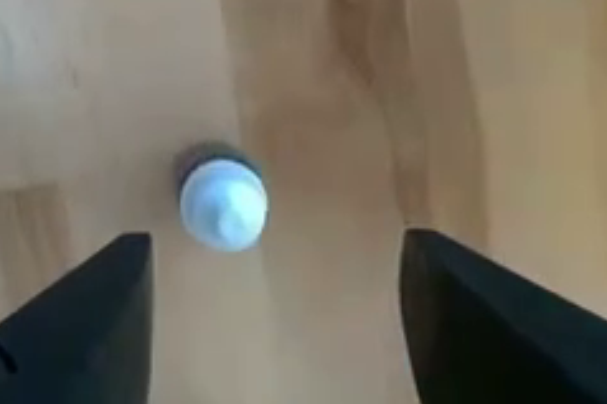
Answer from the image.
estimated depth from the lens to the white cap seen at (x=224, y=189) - 17.1 cm.
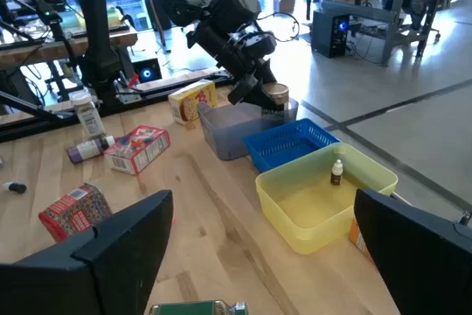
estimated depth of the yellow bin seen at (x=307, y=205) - 47.1 cm.
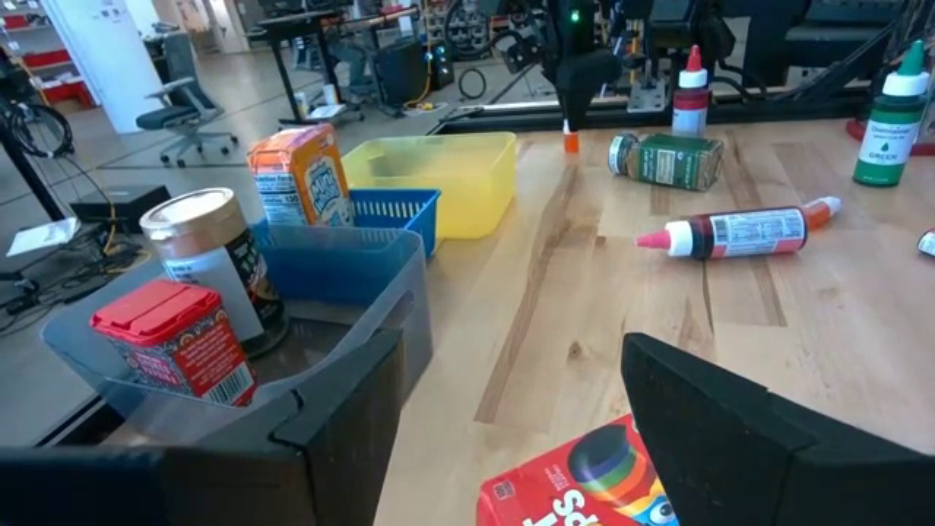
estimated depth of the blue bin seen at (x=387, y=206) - 44.3 cm.
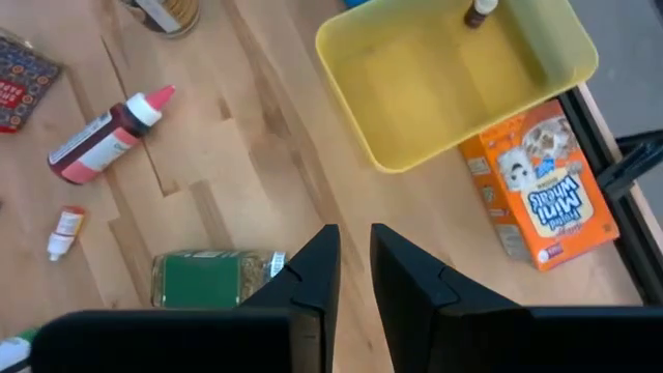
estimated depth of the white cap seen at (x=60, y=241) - 29.1 cm.
